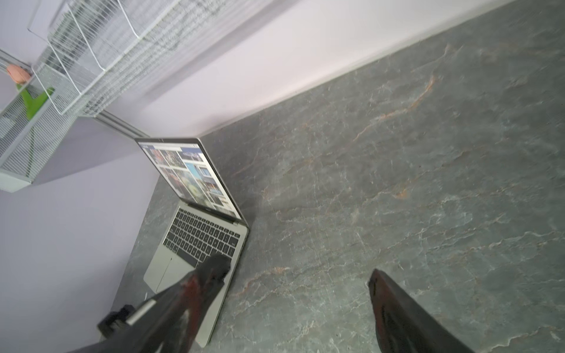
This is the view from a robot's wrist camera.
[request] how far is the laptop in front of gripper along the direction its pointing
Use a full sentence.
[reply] Counting only the direction the gripper points, the laptop is ahead of the jaw tips by 31.6cm.
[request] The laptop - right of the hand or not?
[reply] No.
